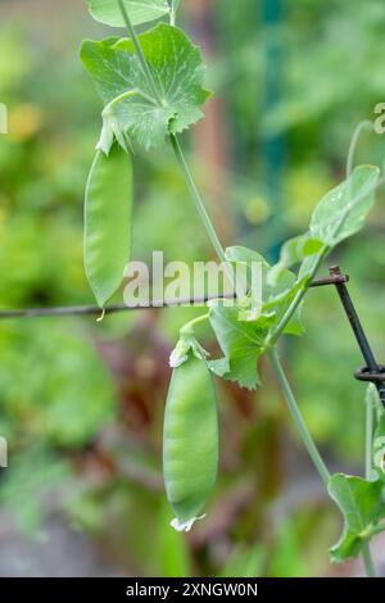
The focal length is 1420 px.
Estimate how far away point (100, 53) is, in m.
0.59
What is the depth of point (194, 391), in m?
0.56
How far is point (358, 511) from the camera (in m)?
0.59
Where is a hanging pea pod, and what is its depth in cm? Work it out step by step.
Location: (190, 440)
Edges: (186, 530), (191, 350)
Apparent size = √((191 - 186)² + (530 - 350)²) = 180 px
Physical size ≈ 7.2 cm
Depth = focal length · physical size / apparent size = 1420 · 7.2 / 180 = 56.8 cm
